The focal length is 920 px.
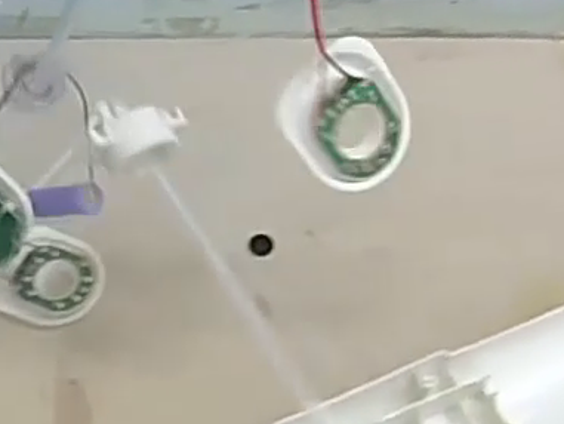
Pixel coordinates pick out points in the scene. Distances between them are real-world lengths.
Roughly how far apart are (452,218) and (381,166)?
0.443 feet

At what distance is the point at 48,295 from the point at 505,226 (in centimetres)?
23.6

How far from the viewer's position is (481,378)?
1.391 ft

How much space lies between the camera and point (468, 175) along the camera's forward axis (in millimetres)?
490

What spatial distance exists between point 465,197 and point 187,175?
14.7 cm

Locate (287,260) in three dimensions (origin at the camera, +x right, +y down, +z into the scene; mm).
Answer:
(3, 25, 489)

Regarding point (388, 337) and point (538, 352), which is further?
point (388, 337)

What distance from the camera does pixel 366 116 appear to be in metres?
0.361

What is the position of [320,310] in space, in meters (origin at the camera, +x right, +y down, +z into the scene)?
(0.020, 0.051, 0.486)

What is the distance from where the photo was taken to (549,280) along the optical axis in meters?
0.483

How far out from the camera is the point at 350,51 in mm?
351

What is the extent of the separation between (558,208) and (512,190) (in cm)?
2.6

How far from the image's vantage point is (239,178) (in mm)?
494

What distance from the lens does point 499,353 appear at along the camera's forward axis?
0.431m

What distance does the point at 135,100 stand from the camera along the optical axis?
486mm

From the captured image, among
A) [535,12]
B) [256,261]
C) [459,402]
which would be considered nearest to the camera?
[459,402]

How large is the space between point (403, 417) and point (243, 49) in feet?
0.696

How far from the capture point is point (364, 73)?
352mm

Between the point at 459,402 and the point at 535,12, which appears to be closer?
the point at 459,402

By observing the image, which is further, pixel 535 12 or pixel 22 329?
pixel 535 12

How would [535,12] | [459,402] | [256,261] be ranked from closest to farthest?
[459,402] < [256,261] < [535,12]

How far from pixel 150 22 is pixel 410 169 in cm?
20.0

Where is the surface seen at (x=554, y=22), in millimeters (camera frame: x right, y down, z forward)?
(170, -118, 576)
